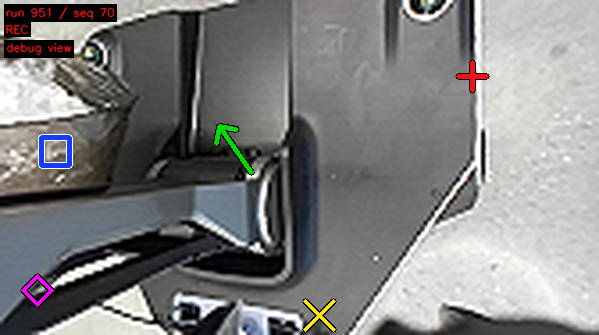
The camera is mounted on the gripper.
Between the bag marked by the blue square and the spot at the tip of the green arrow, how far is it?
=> around 0.266 metres
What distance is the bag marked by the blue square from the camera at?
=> around 0.271 metres
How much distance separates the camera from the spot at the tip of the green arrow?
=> around 0.520 metres
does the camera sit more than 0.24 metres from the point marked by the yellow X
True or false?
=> true
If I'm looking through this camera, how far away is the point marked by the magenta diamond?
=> around 0.179 metres
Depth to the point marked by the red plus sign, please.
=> around 0.364 metres
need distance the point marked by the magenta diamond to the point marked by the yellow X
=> around 0.325 metres
